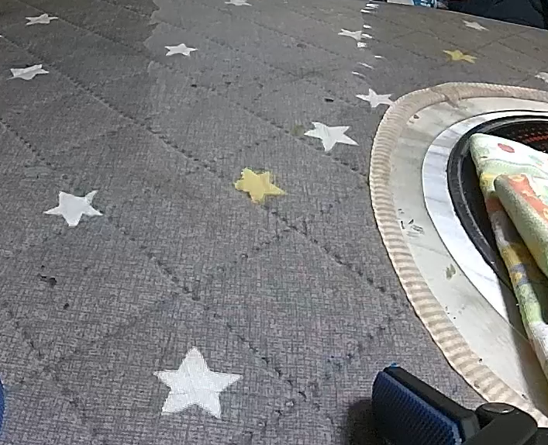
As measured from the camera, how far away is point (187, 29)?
1.327ft

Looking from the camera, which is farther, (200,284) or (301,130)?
(301,130)

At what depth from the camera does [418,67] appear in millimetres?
380

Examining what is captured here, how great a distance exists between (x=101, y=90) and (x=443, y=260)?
0.207 meters

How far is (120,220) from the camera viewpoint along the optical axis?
0.704 ft

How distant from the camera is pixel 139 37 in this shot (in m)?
0.384

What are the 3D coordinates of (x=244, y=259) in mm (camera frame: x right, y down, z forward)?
(-10, 13, 203)

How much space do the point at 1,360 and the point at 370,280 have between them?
0.125 meters

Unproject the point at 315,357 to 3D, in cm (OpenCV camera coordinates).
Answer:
(1.3, 4.0, 17.1)

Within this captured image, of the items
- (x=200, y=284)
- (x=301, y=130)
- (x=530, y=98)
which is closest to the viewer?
(x=200, y=284)

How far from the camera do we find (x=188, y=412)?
0.150 metres

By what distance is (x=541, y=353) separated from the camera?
174 mm

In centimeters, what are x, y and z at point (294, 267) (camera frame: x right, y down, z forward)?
(0.7, 1.6, 20.3)

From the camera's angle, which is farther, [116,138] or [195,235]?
[116,138]

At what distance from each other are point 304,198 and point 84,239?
0.296ft

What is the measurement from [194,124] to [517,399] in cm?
19.6

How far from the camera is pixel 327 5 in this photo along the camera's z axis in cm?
49.0

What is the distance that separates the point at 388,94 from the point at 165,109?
0.132 meters

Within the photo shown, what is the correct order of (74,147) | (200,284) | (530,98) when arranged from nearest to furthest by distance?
(200,284)
(74,147)
(530,98)

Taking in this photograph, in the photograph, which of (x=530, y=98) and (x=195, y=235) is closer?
(x=195, y=235)

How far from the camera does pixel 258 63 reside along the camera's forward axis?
0.354m

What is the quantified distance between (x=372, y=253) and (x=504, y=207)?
0.227 feet

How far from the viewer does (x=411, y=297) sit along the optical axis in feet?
0.646
